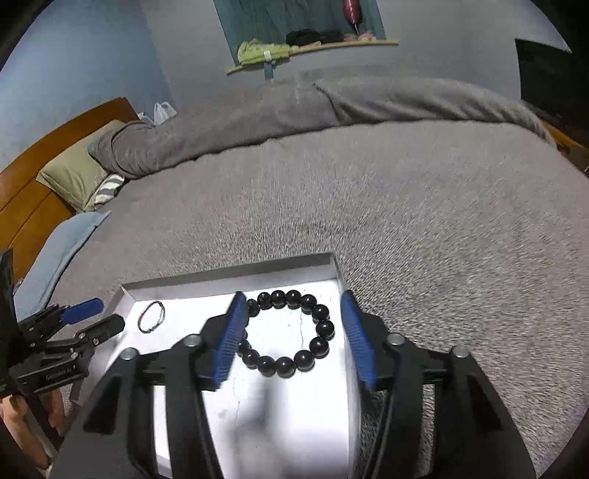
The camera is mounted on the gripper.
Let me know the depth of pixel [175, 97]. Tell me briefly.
Roughly 176 cm.
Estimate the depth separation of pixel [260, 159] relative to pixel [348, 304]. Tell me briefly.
Roughly 39 cm.
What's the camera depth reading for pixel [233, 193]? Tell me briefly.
Looks like 41 cm.
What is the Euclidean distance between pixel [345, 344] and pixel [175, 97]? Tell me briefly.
Just about 257 cm.
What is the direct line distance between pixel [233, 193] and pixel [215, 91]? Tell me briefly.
Close to 203 cm.
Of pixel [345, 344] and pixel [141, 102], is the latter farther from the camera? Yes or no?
Yes
